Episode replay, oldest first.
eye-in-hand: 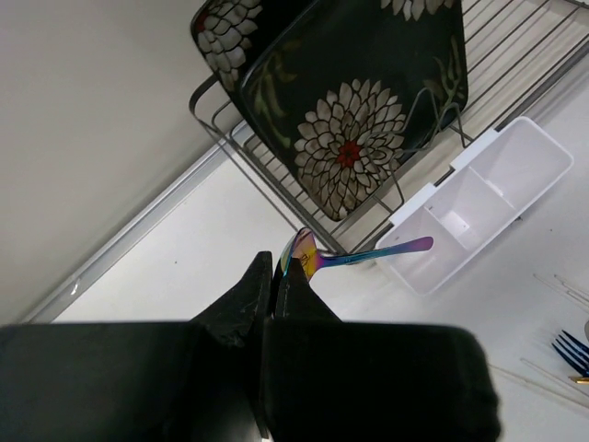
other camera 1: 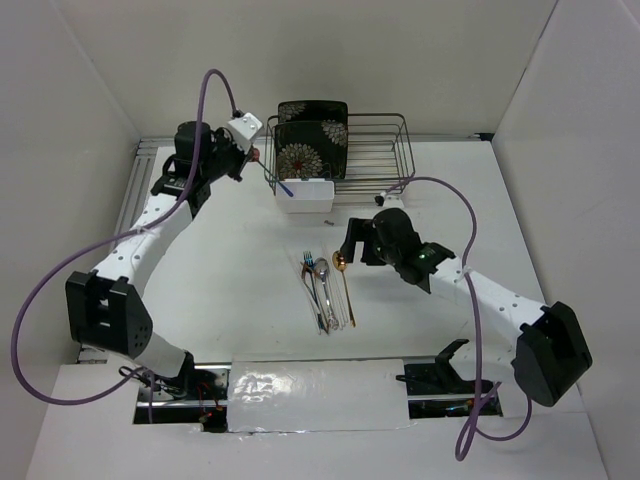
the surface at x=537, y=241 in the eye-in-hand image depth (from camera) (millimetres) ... 362
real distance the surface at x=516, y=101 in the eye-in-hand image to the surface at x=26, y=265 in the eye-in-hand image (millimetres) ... 640
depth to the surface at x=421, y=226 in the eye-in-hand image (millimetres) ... 270
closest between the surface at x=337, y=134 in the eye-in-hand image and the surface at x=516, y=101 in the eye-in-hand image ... surface at x=337, y=134 in the eye-in-hand image
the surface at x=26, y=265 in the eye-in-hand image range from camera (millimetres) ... 488
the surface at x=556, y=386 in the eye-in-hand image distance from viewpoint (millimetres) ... 319
